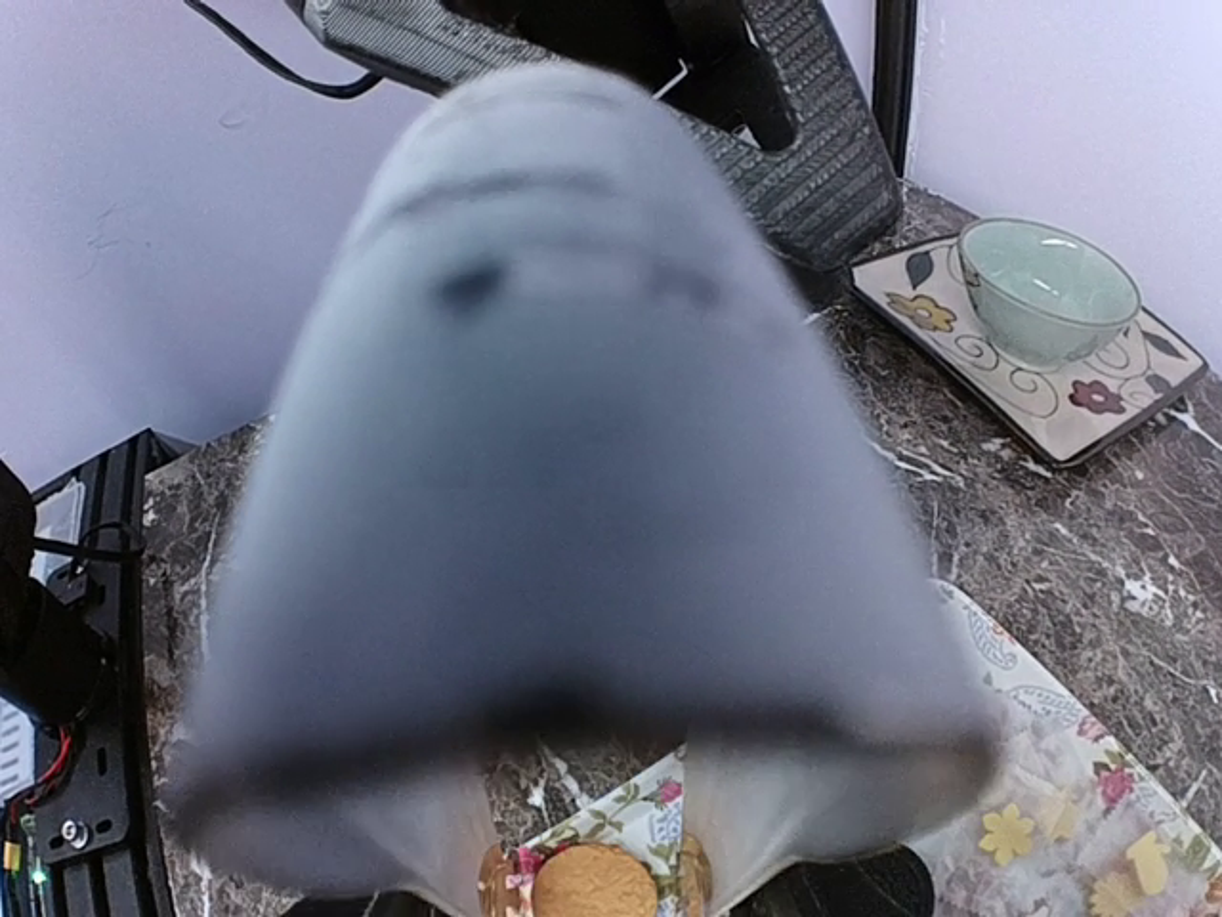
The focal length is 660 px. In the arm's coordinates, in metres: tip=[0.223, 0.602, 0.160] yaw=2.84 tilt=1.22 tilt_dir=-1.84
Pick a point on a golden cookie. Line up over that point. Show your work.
Golden cookie: pixel (592, 879)
Spot straight below the gripper: (635, 891)
Gap right in the picture ≈ -0.014 m
Gap up in the picture ≈ 0.005 m
Picture right, in the arm's axes = (cos(yaw), sin(yaw)) = (cos(2.84), sin(2.84)) = (-0.955, 0.297)
Picture up, in the arm's axes = (-sin(yaw), cos(yaw)) = (-0.297, -0.955)
Move = gap right × picture right + gap up × picture up = -0.014 × (-0.955, 0.297) + 0.005 × (-0.297, -0.955) = (0.012, -0.009) m
Target = tip + move = (0.223, 0.602) + (0.012, -0.009) = (0.235, 0.593) m
Length of the move = √(0.012² + (-0.009)²) = 0.015 m
Lined up before moving (within 0.02 m)? 0.015 < 0.02, so yes
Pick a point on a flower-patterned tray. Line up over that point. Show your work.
Flower-patterned tray: pixel (1075, 409)
Spot straight below the gripper: (635, 891)
Gap right in the picture ≈ 0.271 m
Gap up in the picture ≈ 0.210 m
Picture right, in the arm's axes = (cos(yaw), sin(yaw)) = (cos(2.84), sin(2.84)) = (-0.955, 0.297)
Picture up, in the arm's axes = (-sin(yaw), cos(yaw)) = (-0.297, -0.955)
Move = gap right × picture right + gap up × picture up = 0.271 × (-0.955, 0.297) + 0.210 × (-0.297, -0.955) = (-0.321, -0.120) m
Target = tip + move = (0.223, 0.602) + (-0.321, -0.120) = (-0.098, 0.482) m
Length of the move = √((-0.321)² + (-0.120)²) = 0.343 m
Lined up before moving (within 0.02 m)? 0.343 ≥ 0.02, so no
